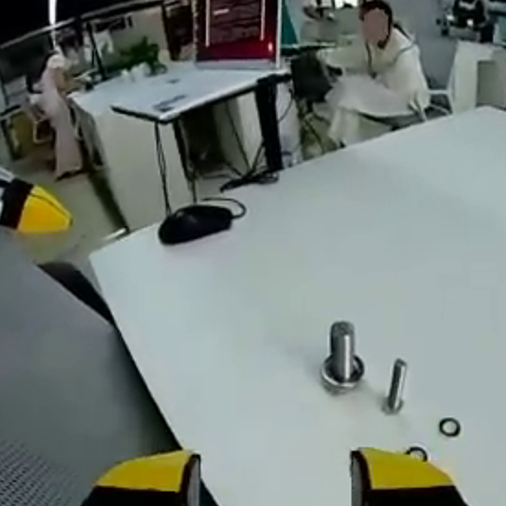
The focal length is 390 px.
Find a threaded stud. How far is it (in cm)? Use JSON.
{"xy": [343, 356], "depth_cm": 29.8}
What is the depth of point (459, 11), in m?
3.611
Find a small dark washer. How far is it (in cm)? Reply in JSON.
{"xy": [451, 431], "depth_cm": 27.0}
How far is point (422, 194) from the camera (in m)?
0.577
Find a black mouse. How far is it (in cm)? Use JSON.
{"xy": [192, 225], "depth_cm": 55.4}
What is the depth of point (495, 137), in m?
0.765
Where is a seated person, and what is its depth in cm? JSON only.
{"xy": [392, 48], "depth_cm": 186.9}
